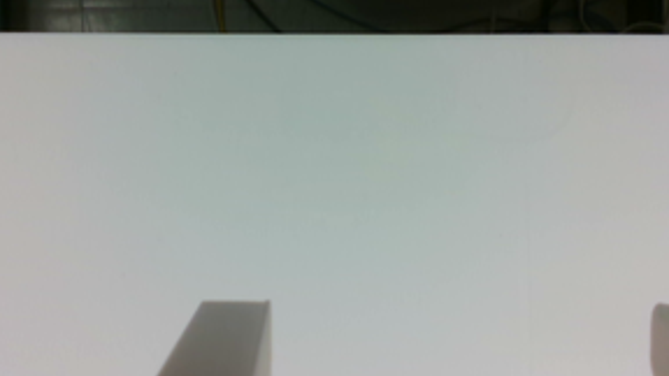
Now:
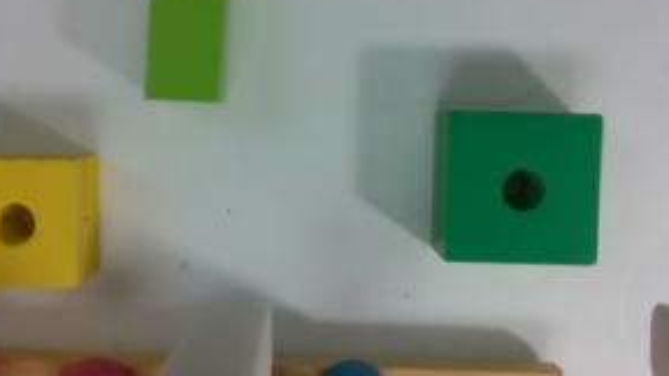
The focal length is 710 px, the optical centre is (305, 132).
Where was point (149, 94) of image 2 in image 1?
out of view
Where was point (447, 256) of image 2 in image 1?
out of view
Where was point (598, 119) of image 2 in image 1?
out of view
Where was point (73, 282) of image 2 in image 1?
out of view
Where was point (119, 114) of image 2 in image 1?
out of view
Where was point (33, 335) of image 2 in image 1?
out of view
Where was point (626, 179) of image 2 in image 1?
out of view
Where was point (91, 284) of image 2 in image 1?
out of view
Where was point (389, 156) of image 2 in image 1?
out of view
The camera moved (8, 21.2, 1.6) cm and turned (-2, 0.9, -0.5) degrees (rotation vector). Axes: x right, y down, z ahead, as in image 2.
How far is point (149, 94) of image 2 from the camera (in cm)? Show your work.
Same point in image 1: out of view, so can't triangulate
Depth by eye ≈ 27.9 cm
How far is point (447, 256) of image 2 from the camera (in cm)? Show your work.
Same point in image 1: out of view, so can't triangulate
Depth by eye ≈ 28.2 cm
